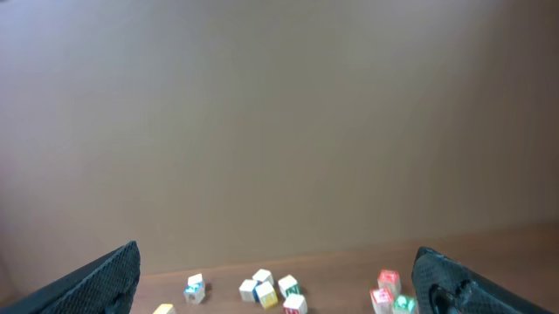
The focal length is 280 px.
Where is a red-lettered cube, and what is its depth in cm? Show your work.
Position in the image: (389, 277)
Edges: (378, 283), (400, 283)
Span in the image = 400 - 378 = 22 px
Actual span ≈ 3.6 cm
Depth = focal length · actual span / span in the image = 280 · 3.6 / 22 = 45.8 cm
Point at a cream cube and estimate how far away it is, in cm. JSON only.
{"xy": [295, 302], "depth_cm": 49.9}
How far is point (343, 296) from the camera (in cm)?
52.7
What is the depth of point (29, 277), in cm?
87.2
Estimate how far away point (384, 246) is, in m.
0.645
